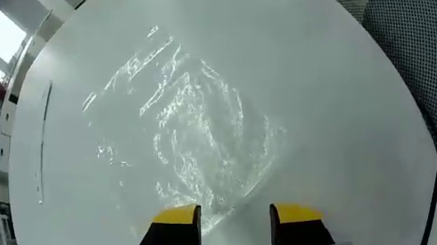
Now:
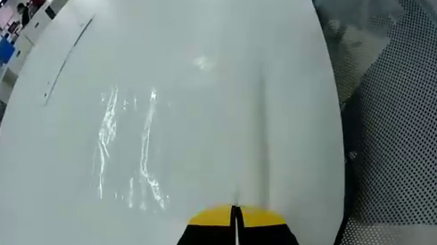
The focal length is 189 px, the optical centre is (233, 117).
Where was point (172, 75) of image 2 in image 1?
[179, 102]
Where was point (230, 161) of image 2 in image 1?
[323, 175]
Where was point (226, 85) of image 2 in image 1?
[261, 84]
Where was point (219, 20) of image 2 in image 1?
[202, 16]
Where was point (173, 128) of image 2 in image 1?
[222, 172]
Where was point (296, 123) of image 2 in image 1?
[364, 92]
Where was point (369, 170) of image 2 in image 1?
out of view
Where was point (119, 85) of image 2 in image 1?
[114, 146]
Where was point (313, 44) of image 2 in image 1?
[321, 2]
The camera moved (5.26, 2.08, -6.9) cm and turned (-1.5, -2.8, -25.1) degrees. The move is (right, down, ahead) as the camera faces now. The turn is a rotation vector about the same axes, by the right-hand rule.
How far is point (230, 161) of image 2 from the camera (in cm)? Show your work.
In image 1: (323, 175)
Lens distortion: too large to triangulate
Depth by eye ≈ 19.5 cm
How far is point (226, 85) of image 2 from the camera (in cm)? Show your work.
In image 1: (261, 84)
Lens distortion: small
Corrected for the turn = (261, 84) rotated by (1.5, 2.8, 25.1) degrees = (283, 96)
Shift in x = 283 − 226 = 57 px
Pixels from centre = 283 − 233 = 50 px
Depth = (focal length × move right − pixels from centre × move ahead) ÷ shift = (189 × 5.26 − 50 × (-6.9)) ÷ 57 = (994.14 − (-345)) ÷ 57 = 1339.14 ÷ 57 = 23.5 cm
